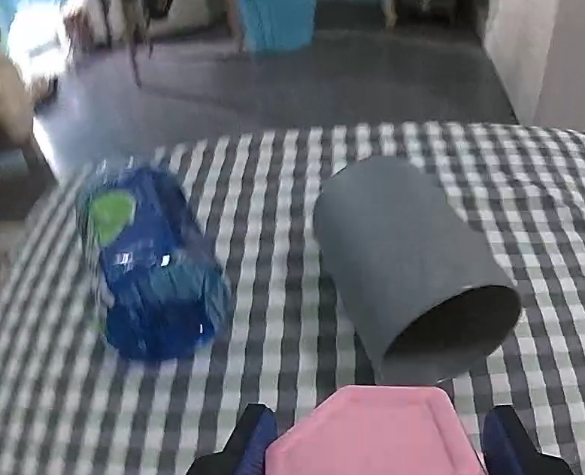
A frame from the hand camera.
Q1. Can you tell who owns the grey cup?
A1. No, I can't tell that.

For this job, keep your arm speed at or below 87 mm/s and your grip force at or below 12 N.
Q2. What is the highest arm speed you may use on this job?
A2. The highest arm speed I may use is 87 mm/s.

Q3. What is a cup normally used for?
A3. Holding drinks.

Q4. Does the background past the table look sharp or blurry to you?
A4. It looks blurry.

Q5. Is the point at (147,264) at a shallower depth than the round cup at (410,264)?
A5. No

